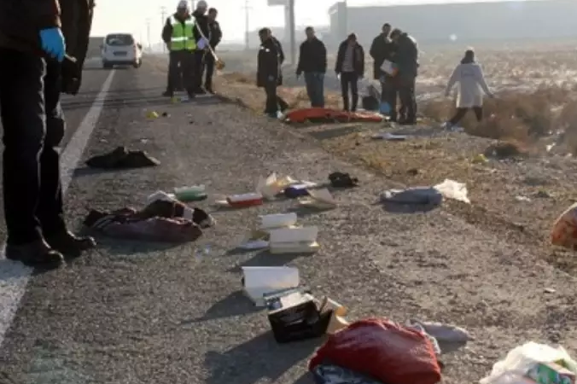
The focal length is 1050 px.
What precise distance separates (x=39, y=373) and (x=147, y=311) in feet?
2.88

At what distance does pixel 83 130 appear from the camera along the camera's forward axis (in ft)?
46.1

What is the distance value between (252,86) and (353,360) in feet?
100

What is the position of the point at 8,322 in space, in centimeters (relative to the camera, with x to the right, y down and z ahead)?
(-109, 51, 421)

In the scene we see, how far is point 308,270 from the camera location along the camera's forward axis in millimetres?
5196

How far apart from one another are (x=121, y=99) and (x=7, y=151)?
17.5 m

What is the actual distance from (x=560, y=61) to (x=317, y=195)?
232 feet

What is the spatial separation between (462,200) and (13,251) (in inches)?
163

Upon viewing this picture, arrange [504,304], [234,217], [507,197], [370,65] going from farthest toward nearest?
[370,65] > [507,197] > [234,217] > [504,304]

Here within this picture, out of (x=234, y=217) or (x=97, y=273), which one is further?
(x=234, y=217)

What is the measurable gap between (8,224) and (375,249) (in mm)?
1935

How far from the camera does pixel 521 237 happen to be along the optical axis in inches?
255

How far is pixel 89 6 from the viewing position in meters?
5.50

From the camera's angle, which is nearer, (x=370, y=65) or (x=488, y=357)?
(x=488, y=357)

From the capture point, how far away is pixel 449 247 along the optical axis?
5861 millimetres

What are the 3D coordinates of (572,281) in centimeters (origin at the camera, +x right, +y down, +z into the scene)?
(136, 43, 501)

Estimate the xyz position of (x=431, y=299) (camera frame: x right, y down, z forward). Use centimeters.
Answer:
(63, 47, 460)

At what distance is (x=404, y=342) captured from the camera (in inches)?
137

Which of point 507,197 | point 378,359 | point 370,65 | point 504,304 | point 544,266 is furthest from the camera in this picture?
point 370,65

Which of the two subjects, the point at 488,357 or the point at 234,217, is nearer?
the point at 488,357

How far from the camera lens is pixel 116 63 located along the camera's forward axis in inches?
2134

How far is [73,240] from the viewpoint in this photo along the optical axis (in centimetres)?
561

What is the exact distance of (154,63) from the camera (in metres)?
74.6
